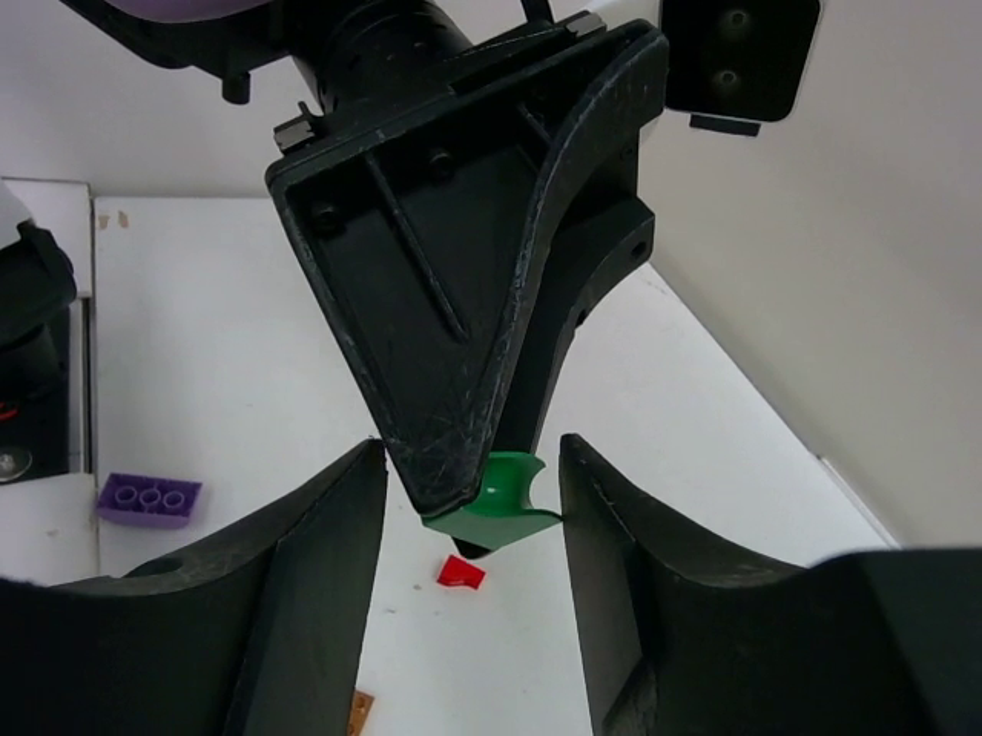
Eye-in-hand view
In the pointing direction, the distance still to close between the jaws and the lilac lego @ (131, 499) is 13 centimetres.
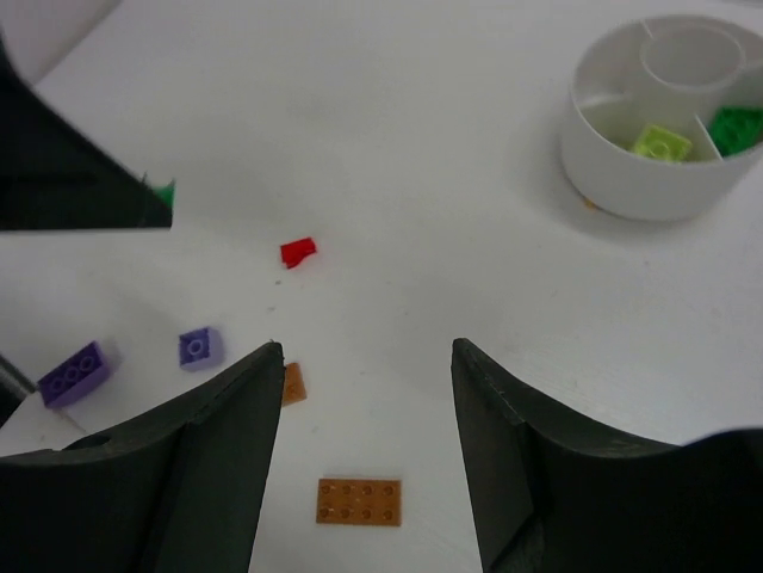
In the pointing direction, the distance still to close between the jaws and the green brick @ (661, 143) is 21 centimetres.
